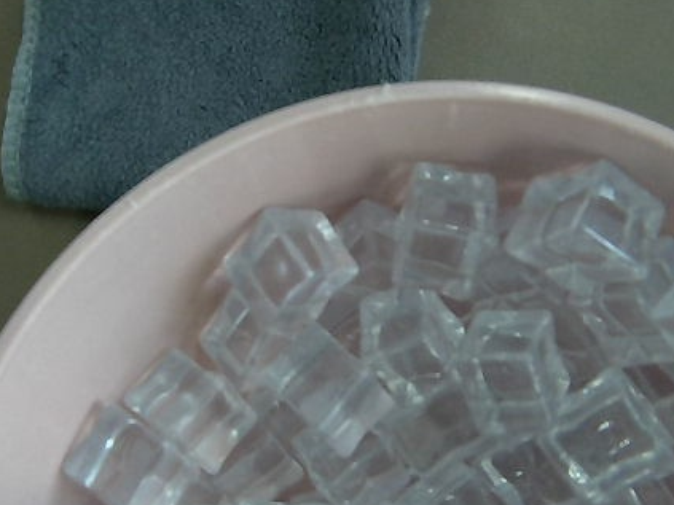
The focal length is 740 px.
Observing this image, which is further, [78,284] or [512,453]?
[512,453]

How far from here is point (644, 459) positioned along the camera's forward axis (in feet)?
0.573

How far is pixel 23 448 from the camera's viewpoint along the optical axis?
156 mm

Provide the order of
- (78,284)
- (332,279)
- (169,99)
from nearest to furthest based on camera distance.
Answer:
(78,284)
(332,279)
(169,99)

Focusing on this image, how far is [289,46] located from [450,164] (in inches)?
3.32

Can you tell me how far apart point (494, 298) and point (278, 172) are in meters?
0.061

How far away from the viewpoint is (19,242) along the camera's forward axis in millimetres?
231

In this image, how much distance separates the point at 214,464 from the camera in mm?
187

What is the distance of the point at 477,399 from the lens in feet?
0.593

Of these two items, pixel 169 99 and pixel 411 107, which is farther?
pixel 169 99

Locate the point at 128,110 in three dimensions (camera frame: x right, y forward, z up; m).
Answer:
(-0.065, 0.228, 0.044)

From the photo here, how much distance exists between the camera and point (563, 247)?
166 mm

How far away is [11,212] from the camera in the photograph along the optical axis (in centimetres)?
23.2

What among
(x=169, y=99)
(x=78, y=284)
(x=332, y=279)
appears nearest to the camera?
(x=78, y=284)

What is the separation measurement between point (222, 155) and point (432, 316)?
0.064 metres

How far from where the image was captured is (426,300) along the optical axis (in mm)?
181

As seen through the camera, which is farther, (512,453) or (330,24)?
(330,24)

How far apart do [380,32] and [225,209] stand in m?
0.090

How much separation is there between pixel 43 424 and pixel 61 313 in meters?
0.026

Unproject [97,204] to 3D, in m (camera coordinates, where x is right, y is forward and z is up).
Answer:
(-0.074, 0.227, 0.015)

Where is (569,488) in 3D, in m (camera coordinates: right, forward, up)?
(0.056, 0.180, -0.057)

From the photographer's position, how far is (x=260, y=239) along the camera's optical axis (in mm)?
183

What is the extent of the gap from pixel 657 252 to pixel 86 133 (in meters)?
0.162
